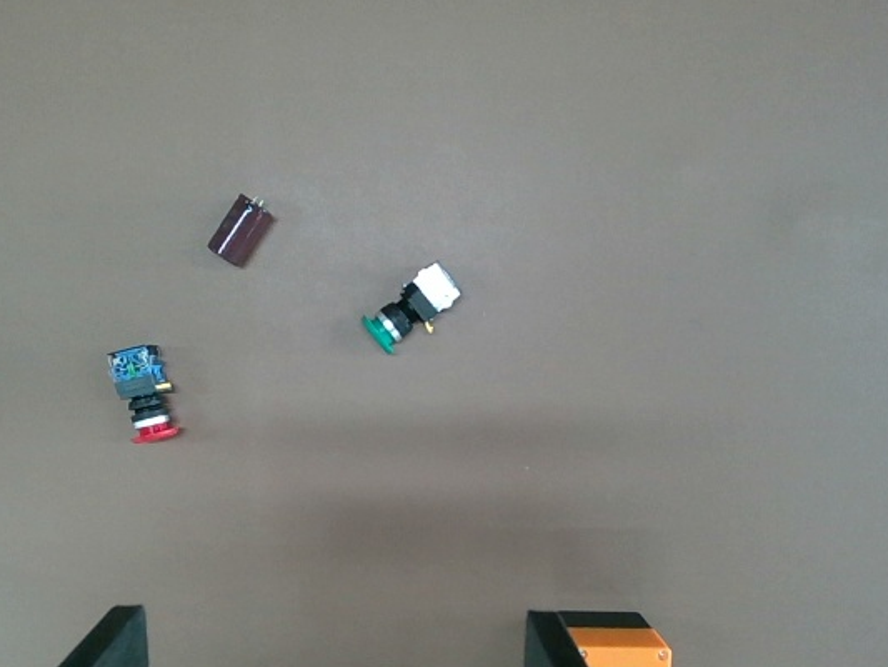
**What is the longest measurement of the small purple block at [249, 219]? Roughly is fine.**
53 mm

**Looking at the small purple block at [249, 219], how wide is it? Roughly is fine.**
34 mm

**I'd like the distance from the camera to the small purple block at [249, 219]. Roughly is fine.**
513 mm

